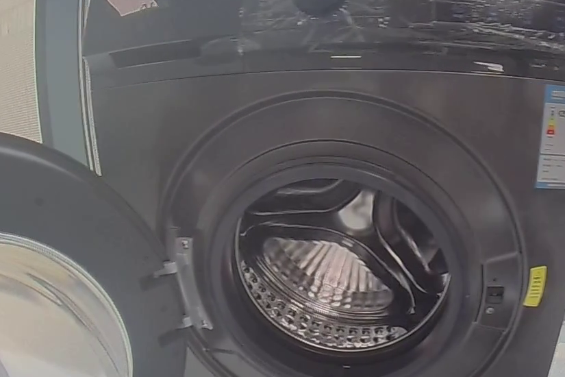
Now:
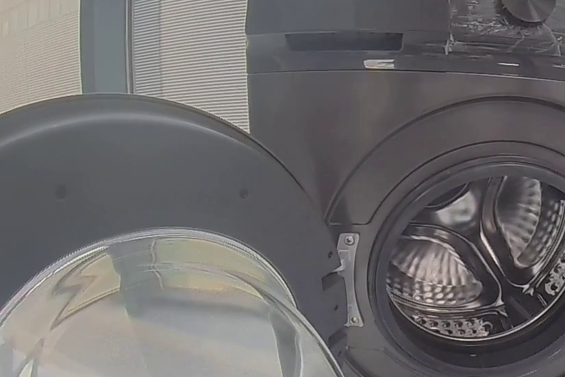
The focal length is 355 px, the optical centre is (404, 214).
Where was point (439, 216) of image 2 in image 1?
[340, 218]
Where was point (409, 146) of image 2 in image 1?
[223, 151]
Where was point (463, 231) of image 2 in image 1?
[360, 235]
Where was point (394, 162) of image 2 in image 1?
[212, 168]
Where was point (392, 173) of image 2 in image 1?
[211, 178]
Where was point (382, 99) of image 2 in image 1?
[192, 106]
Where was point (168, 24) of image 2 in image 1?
hidden
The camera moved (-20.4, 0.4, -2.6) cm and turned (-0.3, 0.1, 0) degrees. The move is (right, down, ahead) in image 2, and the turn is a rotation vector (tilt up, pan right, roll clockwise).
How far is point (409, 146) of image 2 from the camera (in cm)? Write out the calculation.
In image 1: (223, 151)
Lens distortion: too large to triangulate
Depth ≈ 38.6 cm
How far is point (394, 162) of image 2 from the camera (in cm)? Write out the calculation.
In image 1: (212, 168)
Lens distortion: too large to triangulate
Depth ≈ 39.2 cm
